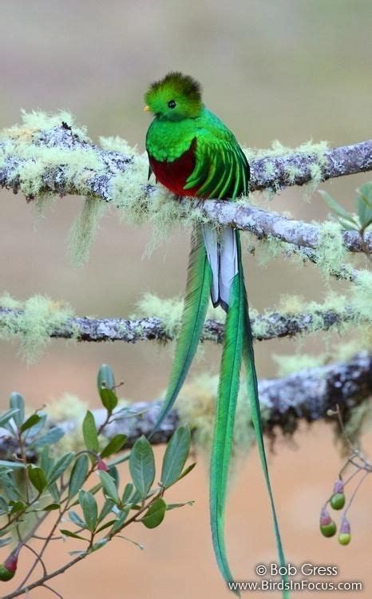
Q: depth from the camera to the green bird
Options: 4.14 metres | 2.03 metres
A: 2.03 metres
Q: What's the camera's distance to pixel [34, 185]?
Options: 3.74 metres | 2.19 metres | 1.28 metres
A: 2.19 metres
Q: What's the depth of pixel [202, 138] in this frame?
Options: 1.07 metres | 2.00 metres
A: 2.00 metres
